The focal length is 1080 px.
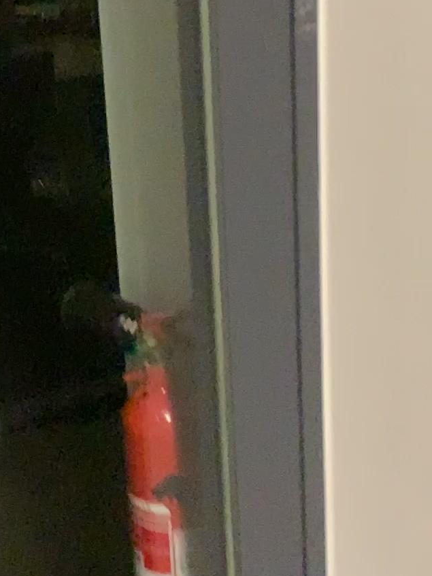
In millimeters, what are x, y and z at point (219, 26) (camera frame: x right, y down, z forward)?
(4, -238, 976)

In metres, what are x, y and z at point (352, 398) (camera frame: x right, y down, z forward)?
(0.14, 0.11, 1.15)

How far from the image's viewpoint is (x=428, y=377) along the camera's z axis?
1068mm

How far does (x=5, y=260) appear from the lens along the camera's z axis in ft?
13.3

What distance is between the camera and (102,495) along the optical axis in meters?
2.66

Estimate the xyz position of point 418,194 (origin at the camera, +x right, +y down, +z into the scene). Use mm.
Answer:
(185, -87, 1014)

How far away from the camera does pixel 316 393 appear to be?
45.1 inches

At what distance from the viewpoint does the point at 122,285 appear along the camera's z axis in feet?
4.75

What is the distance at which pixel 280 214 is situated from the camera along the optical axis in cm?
108

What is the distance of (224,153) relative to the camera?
1.03m

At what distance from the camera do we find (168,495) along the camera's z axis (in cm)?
134

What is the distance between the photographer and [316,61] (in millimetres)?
1045
